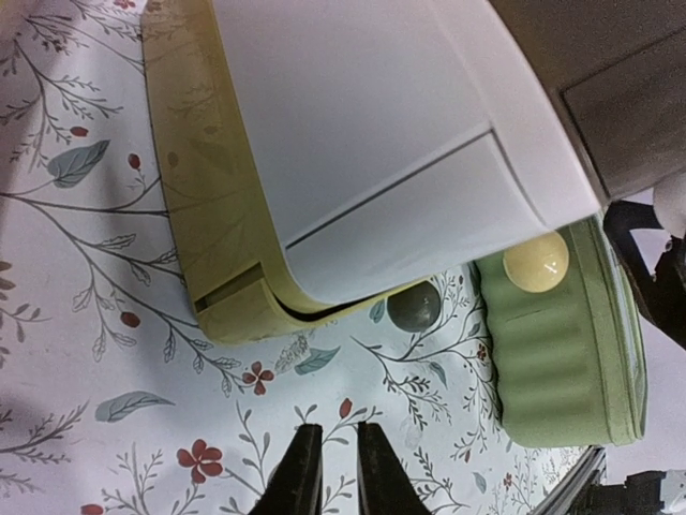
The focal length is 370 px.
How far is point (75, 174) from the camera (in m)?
0.12
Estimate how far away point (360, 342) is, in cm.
20.5
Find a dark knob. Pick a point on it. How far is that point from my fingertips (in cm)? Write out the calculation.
Where the fingertips would meet: pixel (341, 437), depth ≈ 9.4 cm
Dark knob: pixel (413, 306), depth ≈ 17.8 cm
Forward = object depth - fingertip depth = 17.8 - 9.4 = 8.4 cm
Right of the fingertips ≈ 3.6 cm
Down from the fingertips ≈ -2.5 cm
Distance = √(forward² + right² + down²) = √(8.4² + 3.6² + (-2.5)²) = 9.5 cm
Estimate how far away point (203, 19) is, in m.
0.11
